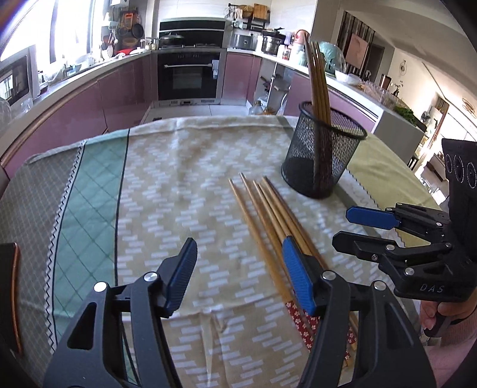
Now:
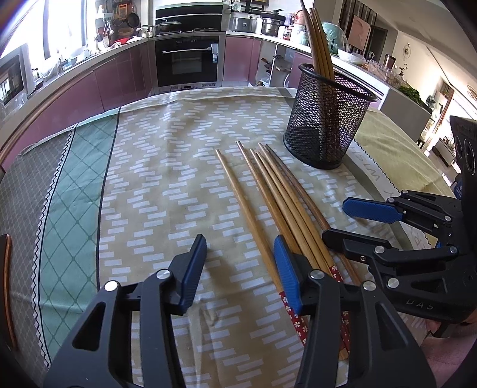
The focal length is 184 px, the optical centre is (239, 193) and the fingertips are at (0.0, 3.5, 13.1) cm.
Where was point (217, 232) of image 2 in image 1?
[224, 255]
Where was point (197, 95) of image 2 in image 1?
[203, 123]
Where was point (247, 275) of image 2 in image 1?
[249, 291]
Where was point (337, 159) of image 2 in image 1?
[329, 188]
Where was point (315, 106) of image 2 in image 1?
[311, 140]
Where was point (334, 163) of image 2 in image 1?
[326, 192]
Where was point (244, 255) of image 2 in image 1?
[247, 275]
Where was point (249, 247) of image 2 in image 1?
[252, 268]
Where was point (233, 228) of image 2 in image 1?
[238, 252]
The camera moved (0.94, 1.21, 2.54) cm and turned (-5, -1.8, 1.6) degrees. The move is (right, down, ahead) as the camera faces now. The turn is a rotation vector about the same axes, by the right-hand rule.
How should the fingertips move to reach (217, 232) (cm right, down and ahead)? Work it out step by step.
In image 1: (224, 255)
Lens distortion: small
Corrected for the turn = (224, 255) rotated by (5, 1.8, -1.6) degrees = (232, 238)
Shift in x = 232 - 217 = 15 px
Pixels from centre = 232 - 239 = -7 px
Depth = (focal length · move right - pixels from centre · move ahead) / shift = (184 · 0.94 - (-7) · 2.54) / 15 = (172.96 - (-17.78)) / 15 = 190.74 / 15 = 12.7 cm
Right of the camera = (x - centre x) · depth / focal length = (217 - 239) · 12.7 / 184 = -1.5 cm
Down from the camera = (y - centre y) · depth / focal length = (232 - 193) · 12.7 / 184 = 2.7 cm
Offset = (right, down, depth) - fingertips = (-1.5, 2.7, 12.7) - (0.0, 3.5, 13.1) = (-1.5, -0.8, -0.4) cm
Is that point where the fingertips would close? yes
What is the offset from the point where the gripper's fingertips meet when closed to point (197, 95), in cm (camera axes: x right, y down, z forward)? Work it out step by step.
In image 1: (203, 123)
Lens distortion: too large to triangulate
Depth ≈ 24.6 cm
Right of the camera ≈ -6.4 cm
Down from the camera ≈ -14.8 cm
Offset = (right, down, depth) - fingertips = (-6.4, -14.8, 24.6) - (0.0, 3.5, 13.1) = (-6.4, -18.3, 11.5) cm
Is that point where the fingertips would close? no
